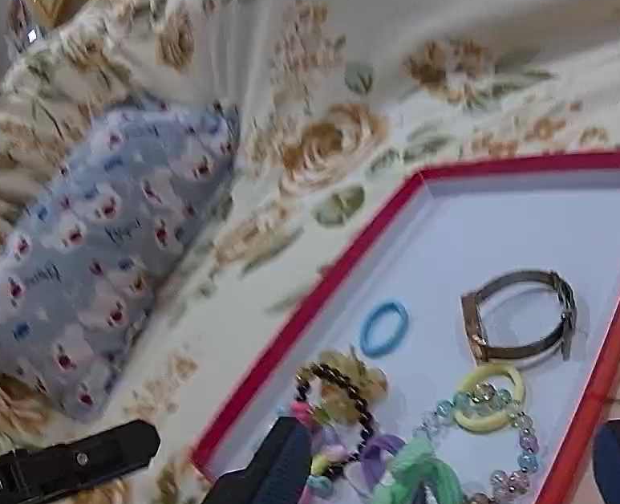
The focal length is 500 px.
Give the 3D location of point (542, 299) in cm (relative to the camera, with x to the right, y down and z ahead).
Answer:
(12.5, 2.5, 24.6)

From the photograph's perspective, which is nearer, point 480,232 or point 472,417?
point 472,417

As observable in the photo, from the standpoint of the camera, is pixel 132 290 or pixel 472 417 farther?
pixel 132 290

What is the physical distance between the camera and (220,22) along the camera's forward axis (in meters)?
0.744

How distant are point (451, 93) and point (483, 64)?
50 millimetres

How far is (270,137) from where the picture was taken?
72.8cm

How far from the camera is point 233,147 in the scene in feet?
2.712

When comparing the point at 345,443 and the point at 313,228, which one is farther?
the point at 313,228

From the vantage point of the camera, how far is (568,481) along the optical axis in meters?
0.153

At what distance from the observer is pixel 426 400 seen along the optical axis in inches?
9.66

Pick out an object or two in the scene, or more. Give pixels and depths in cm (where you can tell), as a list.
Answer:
- blue hair tie (383, 327)
- blue patterned pillow (101, 258): 68.0 cm
- yellow ring (490, 395)
- black bead bracelet (338, 395)
- watch (522, 315): 24.7 cm

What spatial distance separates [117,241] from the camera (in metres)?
0.701

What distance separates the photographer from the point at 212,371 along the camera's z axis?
0.445 meters

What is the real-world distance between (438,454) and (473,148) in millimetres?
308

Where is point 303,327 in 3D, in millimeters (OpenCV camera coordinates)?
(-5, 51, 342)

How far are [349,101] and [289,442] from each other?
561mm

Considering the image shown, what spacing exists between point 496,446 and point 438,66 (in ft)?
1.488

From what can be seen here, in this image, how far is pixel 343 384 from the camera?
0.840 feet
